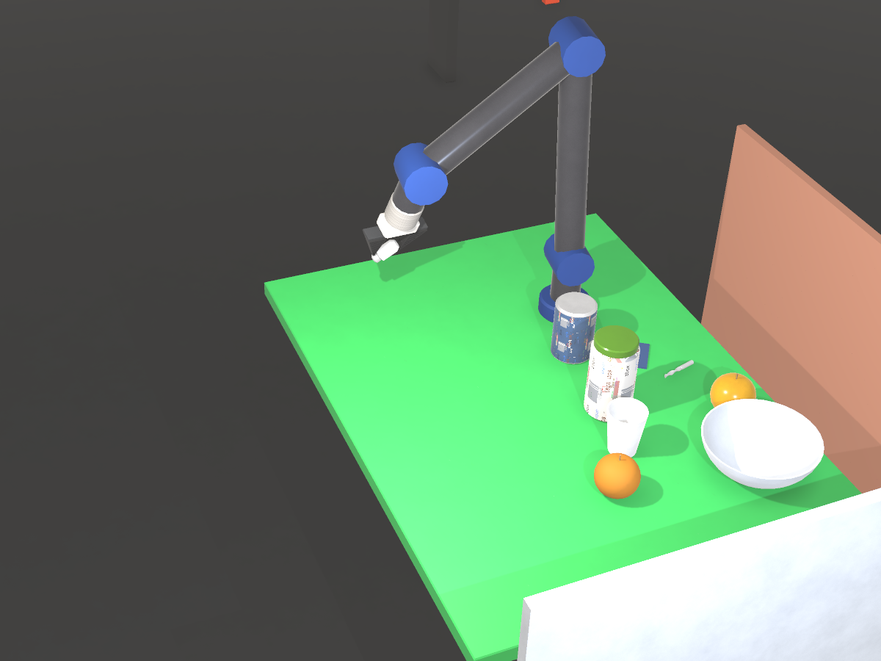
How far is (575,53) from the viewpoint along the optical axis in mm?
2189

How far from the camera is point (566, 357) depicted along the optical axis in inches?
95.08

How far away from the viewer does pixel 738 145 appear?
2.880 meters

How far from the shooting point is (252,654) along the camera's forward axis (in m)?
2.827

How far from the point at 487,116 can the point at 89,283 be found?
6.548ft

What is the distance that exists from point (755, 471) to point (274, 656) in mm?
1139

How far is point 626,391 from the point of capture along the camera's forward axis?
2.263 metres

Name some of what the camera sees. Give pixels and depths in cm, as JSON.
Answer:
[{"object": "bowl", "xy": [761, 443], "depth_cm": 226.3}, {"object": "plug", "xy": [385, 250], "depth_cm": 236.1}]

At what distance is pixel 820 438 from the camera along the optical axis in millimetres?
2192

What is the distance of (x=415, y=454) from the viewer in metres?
2.224

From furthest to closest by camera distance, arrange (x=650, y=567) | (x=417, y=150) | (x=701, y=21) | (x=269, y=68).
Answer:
(x=701, y=21), (x=269, y=68), (x=417, y=150), (x=650, y=567)

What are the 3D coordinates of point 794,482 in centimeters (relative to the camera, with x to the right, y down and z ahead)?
(55.2, 23.8, 213.8)

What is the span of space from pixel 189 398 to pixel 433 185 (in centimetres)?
149.2

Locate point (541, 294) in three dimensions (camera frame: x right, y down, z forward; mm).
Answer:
(187, -67, 2535)

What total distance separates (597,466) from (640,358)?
14.09 inches

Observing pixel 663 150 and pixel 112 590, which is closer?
pixel 112 590

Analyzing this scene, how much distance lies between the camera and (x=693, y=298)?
3899 mm

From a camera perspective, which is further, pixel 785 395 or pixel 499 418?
pixel 785 395
